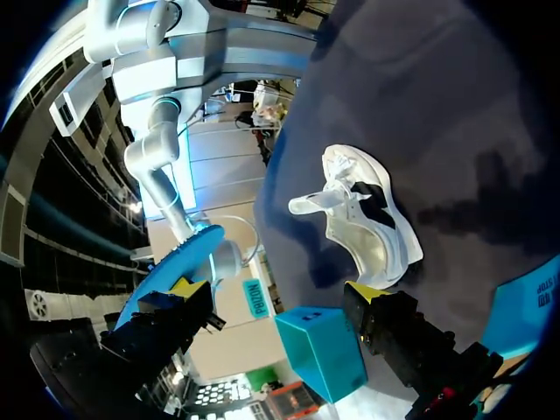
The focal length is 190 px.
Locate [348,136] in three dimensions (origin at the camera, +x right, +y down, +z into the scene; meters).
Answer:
(0.152, -0.168, 0.354)

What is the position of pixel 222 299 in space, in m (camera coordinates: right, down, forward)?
(-0.724, 1.109, 2.156)

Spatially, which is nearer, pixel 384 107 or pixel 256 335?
pixel 384 107

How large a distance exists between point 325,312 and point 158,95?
926 millimetres

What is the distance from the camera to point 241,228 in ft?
7.631

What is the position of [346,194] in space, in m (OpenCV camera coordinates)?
(0.109, -0.032, 0.280)

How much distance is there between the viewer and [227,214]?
2.315 metres

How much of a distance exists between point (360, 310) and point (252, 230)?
2.320 m

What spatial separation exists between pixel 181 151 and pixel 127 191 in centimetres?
541.3

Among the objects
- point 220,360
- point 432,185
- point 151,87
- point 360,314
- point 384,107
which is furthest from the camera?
point 220,360

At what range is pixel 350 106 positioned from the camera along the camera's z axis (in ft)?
1.054

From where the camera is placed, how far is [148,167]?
0.447 m

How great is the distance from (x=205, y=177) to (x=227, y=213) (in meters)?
0.639

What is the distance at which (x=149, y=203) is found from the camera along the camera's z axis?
1.779 m

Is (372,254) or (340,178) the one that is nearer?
(372,254)

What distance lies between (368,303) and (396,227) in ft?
0.758

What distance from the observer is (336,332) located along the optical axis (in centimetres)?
41.4

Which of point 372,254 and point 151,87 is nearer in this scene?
point 372,254

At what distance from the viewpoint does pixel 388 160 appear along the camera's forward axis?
0.912ft

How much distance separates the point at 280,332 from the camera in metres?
0.690

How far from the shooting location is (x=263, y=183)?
925 mm

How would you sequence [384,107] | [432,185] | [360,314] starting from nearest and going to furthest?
1. [360,314]
2. [432,185]
3. [384,107]

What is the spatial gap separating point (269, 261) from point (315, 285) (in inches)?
20.05
